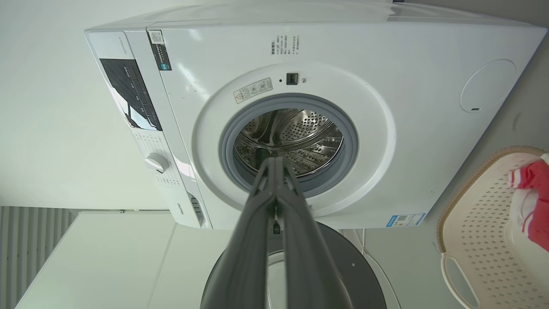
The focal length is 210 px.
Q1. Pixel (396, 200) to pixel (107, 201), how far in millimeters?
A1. 1834 millimetres

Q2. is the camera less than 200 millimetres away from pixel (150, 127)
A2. no

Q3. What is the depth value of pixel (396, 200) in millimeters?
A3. 618 millimetres

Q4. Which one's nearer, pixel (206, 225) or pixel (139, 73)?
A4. pixel (139, 73)

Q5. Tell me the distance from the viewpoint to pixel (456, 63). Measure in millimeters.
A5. 372 millimetres

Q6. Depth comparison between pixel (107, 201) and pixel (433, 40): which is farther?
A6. pixel (107, 201)

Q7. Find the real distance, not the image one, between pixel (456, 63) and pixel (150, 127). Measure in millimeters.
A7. 619 millimetres

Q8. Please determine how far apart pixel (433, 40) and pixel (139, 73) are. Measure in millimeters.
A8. 522 millimetres

